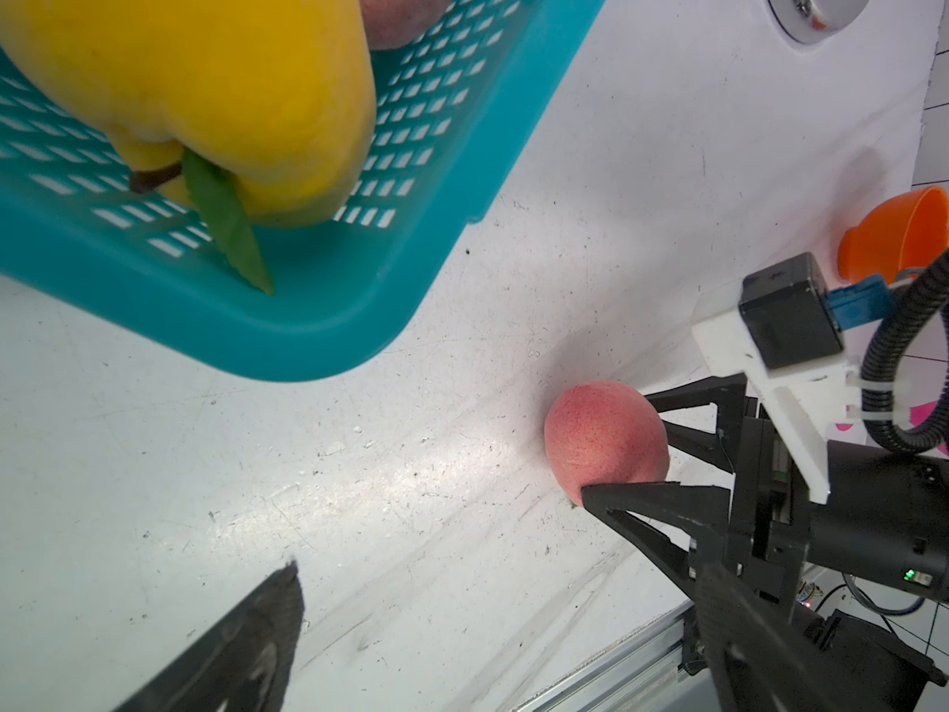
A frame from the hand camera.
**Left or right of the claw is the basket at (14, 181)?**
left

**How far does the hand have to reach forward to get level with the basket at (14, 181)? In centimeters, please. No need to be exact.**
2 cm

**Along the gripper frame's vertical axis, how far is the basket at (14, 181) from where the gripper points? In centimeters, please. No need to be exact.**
up 8 cm

